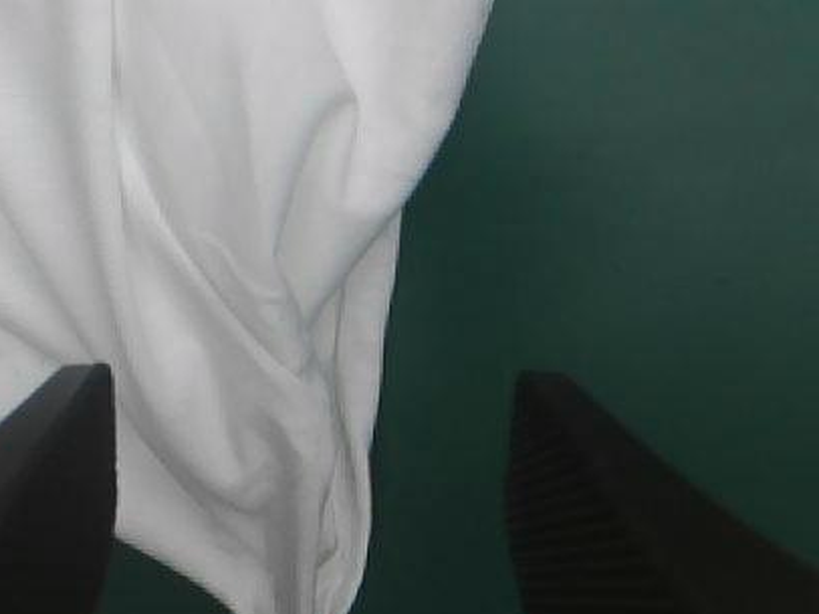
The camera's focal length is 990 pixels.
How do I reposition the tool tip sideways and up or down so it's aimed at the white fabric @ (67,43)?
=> About 0.056 meters to the left and 0.021 meters up.
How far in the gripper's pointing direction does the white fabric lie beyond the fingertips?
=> Estimated 0.123 meters.
